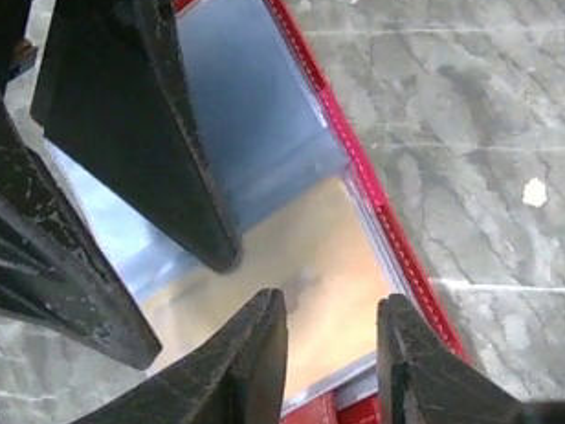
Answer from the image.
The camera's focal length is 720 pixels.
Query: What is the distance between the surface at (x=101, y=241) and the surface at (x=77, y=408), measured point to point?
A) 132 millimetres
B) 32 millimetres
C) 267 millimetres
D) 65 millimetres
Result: D)
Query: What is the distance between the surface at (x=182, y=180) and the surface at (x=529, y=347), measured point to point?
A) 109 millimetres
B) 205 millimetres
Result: A)
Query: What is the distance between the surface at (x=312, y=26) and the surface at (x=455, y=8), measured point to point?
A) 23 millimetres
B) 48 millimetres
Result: B)
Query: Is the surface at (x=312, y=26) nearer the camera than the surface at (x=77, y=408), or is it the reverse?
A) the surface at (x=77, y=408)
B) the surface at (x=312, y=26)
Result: B)
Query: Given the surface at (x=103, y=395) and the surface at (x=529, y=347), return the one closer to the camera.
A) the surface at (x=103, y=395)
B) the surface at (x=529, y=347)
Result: B)
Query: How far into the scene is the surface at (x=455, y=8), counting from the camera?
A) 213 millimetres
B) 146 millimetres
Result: A)
